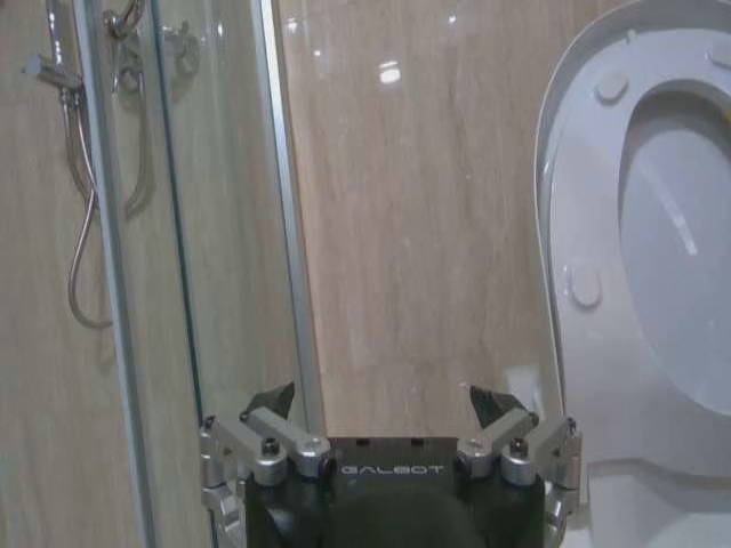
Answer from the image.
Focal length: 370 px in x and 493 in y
Input: Give me the range from the camera to the shower hose seen at column 83, row 230.
Output: 90.1 centimeters
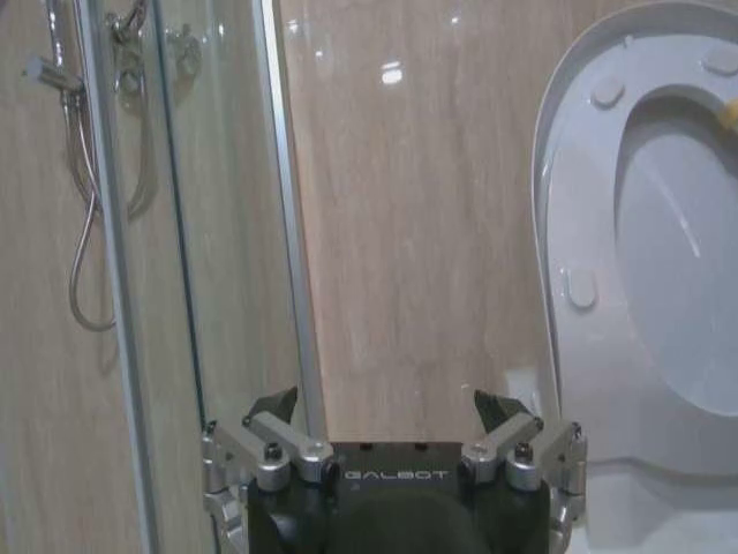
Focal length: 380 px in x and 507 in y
Input: Give me the range from the camera to the surface at column 96, row 464.
Output: 93.3 centimeters
